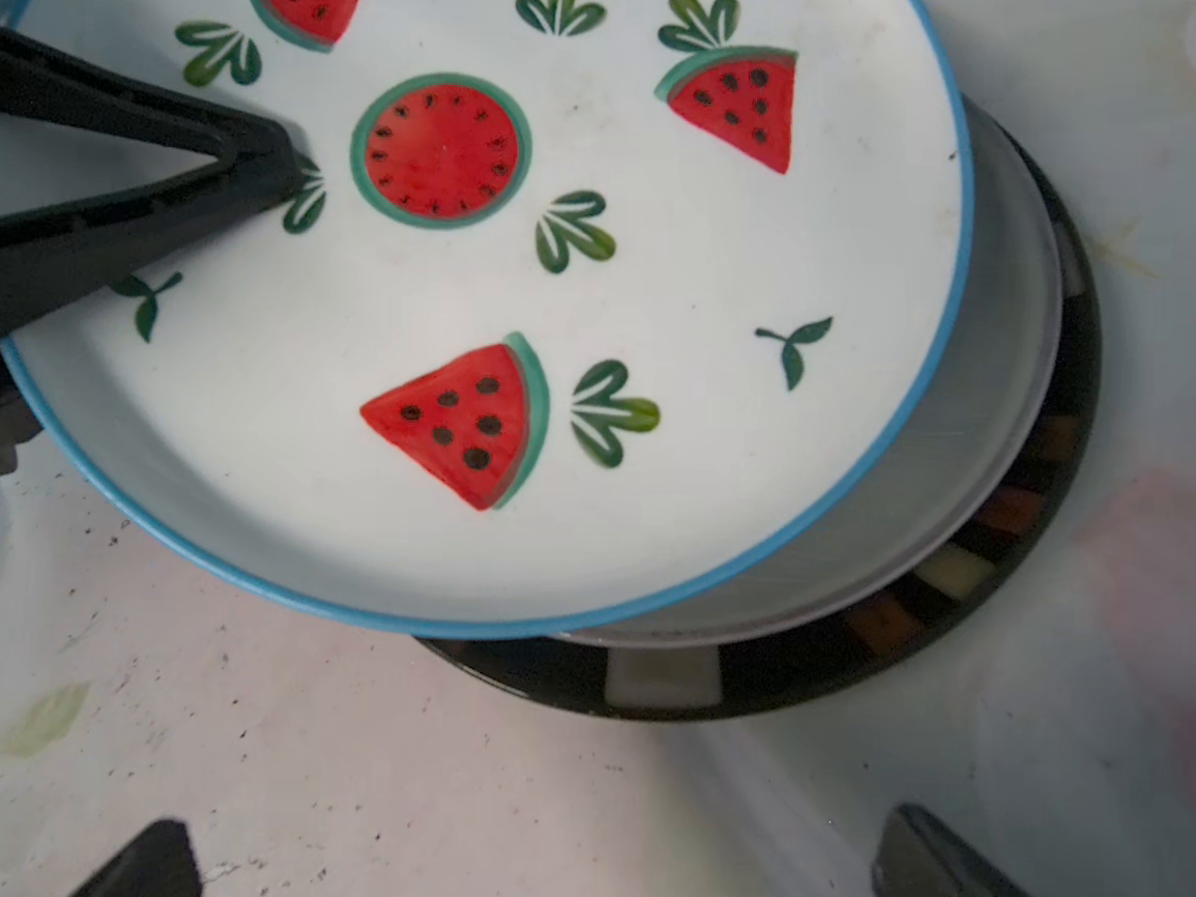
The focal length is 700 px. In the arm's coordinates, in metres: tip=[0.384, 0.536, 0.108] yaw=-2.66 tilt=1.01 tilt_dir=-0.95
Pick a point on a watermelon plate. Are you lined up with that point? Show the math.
Watermelon plate: pixel (589, 284)
Going straight down, the gripper lands at: (597, 867)
Offset right in the image ≈ 0.014 m
Offset up in the image ≈ 0.102 m
Image right, in the arm's axes = (cos(yaw), sin(yaw)) = (cos(-2.66), sin(-2.66)) = (-0.886, -0.463)
Image up, in the arm's axes = (-sin(yaw), cos(yaw)) = (0.463, -0.886)
Move = offset right × image right + offset up × image up = 0.014 × (-0.886, -0.463) + 0.102 × (0.463, -0.886) = (0.035, -0.097) m
Goal = tip + move = (0.384, 0.536) + (0.035, -0.097) = (0.419, 0.439) m
Distance to move = √(0.035² + (-0.097)²) = 0.103 m
Lined up (within 0.02 m)? 0.103 ≥ 0.02, so no
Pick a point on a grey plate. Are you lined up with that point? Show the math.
Grey plate: pixel (1009, 444)
Going straight down, the gripper lands at: (597, 867)
Offset right in the image ≈ 0.103 m
Offset up in the image ≈ 0.076 m
Image right, in the arm's axes = (cos(yaw), sin(yaw)) = (cos(-2.66), sin(-2.66)) = (-0.886, -0.463)
Image up, in the arm's axes = (-sin(yaw), cos(yaw)) = (0.463, -0.886)
Move = offset right × image right + offset up × image up = 0.103 × (-0.886, -0.463) + 0.076 × (0.463, -0.886) = (-0.056, -0.115) m
Goal = tip + move = (0.384, 0.536) + (-0.056, -0.115) = (0.328, 0.421) m
Distance to move = √((-0.056)² + (-0.115)²) = 0.128 m
Lined up (within 0.02 m)? 0.128 ≥ 0.02, so no
